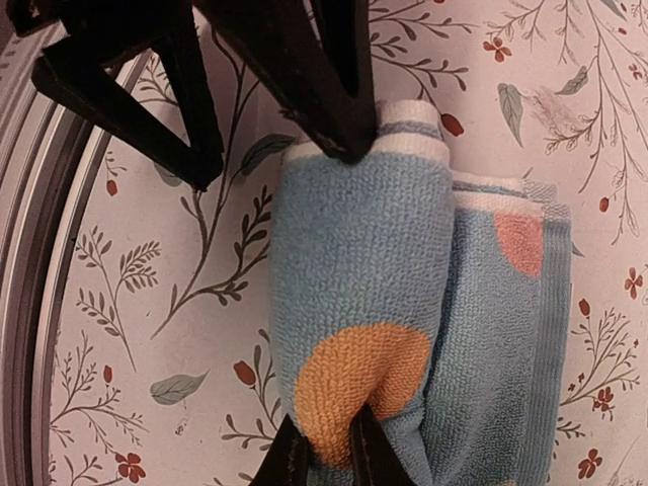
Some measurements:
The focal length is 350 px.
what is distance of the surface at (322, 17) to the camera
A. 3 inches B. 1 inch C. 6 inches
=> A
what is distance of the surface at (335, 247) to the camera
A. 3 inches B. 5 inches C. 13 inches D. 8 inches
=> A
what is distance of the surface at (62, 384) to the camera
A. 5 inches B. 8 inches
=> A
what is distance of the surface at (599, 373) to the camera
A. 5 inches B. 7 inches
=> A
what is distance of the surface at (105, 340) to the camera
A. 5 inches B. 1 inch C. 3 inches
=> A
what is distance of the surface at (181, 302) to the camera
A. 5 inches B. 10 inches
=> A
